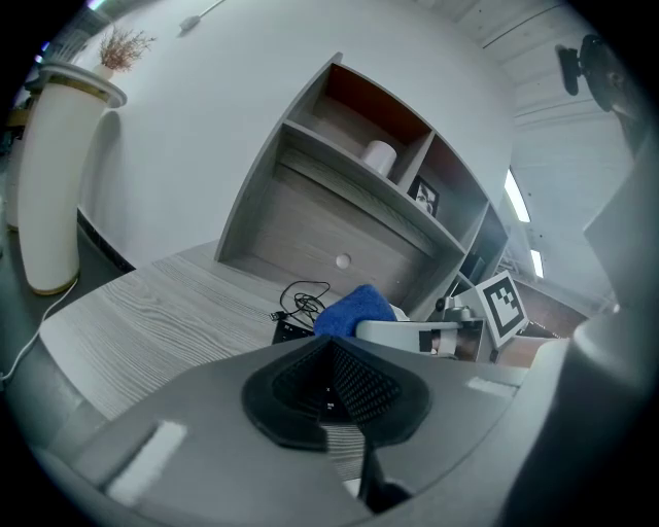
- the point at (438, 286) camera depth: 18.0 inches
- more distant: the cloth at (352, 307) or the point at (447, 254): The point at (447, 254)
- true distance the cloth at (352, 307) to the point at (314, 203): 13.8 inches
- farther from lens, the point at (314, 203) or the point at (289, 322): The point at (314, 203)
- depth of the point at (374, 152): 12.8 inches
